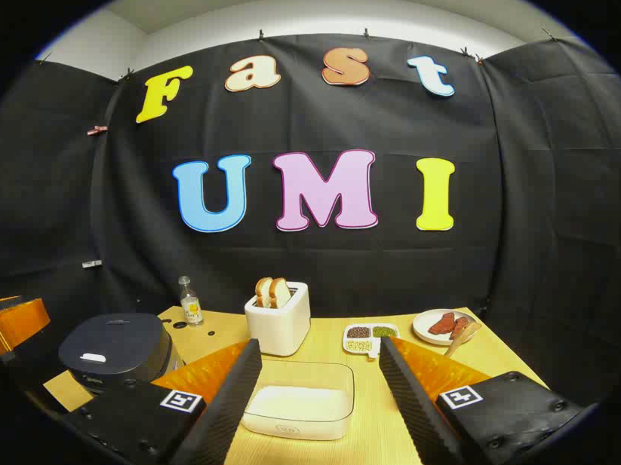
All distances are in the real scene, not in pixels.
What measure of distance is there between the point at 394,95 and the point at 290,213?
2.289 feet

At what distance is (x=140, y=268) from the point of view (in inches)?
33.17

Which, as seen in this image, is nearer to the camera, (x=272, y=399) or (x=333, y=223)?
(x=272, y=399)

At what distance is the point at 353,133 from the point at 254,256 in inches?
24.64

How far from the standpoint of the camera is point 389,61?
78.3 centimetres

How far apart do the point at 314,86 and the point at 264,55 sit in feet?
1.039

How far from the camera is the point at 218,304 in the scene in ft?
2.892

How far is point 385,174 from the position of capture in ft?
2.697

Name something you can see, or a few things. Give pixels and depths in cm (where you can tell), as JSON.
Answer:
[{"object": "small bottle", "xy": [189, 310], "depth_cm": 67.1}, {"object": "cooker", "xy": [117, 349]}, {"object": "yellow table", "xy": [377, 439]}, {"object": "wooden spoon", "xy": [464, 338], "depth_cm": 31.6}, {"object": "white toaster", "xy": [279, 318], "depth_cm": 52.3}]

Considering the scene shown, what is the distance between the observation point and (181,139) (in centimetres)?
81.2

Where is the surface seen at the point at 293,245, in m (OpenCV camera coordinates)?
(-0.059, 0.051, 0.848)

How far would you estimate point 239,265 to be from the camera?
861 mm

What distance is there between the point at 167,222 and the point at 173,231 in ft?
0.168

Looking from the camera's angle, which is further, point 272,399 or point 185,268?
point 185,268

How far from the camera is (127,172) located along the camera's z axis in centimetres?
79.3

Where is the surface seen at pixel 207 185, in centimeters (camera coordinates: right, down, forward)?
(-38.4, -19.8, 83.2)

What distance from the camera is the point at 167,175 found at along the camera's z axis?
2.720ft
